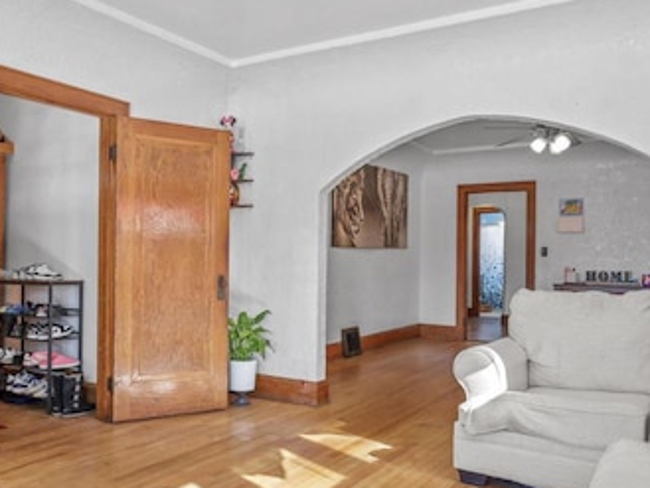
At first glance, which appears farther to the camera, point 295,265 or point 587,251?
point 587,251

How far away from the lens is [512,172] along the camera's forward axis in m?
8.35

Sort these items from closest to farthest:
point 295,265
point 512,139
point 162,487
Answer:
point 162,487, point 295,265, point 512,139

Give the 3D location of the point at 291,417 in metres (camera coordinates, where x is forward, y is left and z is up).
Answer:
(4.37, 0.24, -1.22)

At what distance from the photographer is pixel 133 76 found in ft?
14.0

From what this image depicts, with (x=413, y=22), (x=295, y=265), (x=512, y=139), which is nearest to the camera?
(x=413, y=22)

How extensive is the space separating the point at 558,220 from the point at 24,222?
629 cm

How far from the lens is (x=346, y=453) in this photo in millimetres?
3581

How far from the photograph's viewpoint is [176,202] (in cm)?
446

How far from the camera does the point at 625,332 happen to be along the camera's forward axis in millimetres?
3304

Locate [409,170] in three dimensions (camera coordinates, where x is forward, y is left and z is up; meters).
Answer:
(8.45, -1.12, 0.97)

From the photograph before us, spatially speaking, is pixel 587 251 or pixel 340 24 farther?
pixel 587 251

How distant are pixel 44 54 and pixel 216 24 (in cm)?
112

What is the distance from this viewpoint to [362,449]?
12.0ft

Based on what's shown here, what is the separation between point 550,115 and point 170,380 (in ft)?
10.0

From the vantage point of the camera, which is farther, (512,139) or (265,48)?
(512,139)

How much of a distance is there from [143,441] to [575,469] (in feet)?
7.84

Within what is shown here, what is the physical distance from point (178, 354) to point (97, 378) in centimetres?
57

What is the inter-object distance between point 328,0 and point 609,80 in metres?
1.74

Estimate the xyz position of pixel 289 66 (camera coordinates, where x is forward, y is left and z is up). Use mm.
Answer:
(4770, 274, 1341)

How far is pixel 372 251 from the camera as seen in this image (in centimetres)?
763

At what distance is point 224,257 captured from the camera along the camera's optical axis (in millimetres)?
4683

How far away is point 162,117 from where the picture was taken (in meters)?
4.54
